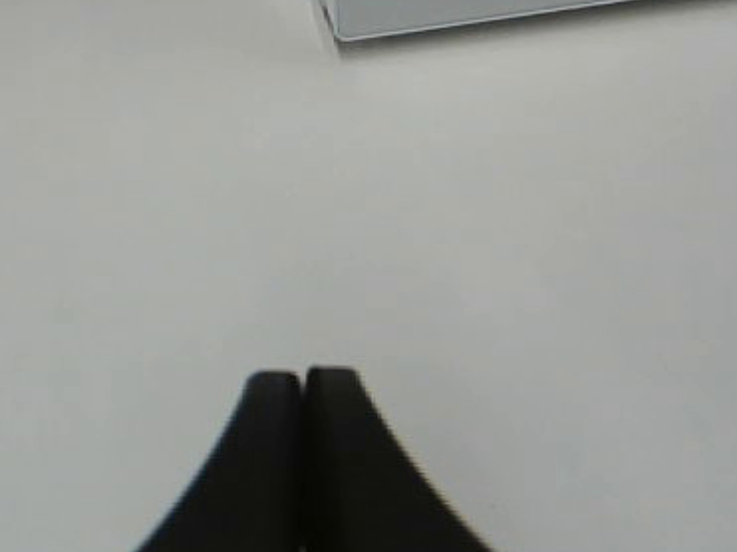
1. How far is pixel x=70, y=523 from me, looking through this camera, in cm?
~36.2 cm.
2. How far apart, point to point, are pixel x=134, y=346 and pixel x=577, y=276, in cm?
~18.9 cm.
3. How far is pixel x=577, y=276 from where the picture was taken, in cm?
~42.7 cm.
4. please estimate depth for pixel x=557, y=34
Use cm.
~52.2 cm.
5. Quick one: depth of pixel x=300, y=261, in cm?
~43.3 cm.
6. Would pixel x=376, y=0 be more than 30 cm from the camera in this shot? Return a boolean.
True
